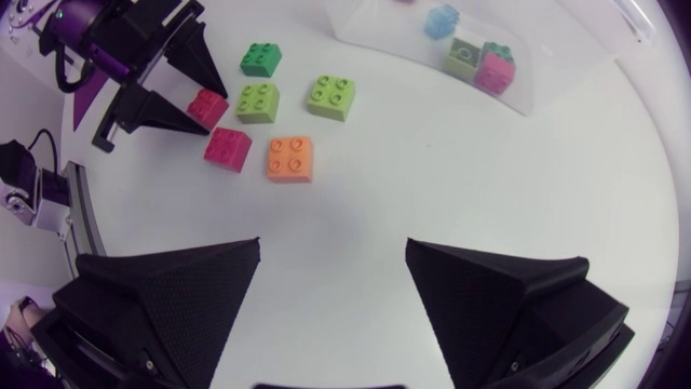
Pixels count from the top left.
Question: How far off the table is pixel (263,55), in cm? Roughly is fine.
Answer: 2

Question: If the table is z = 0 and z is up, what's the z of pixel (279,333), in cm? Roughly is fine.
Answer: 0

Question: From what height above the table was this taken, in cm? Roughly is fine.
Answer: 18

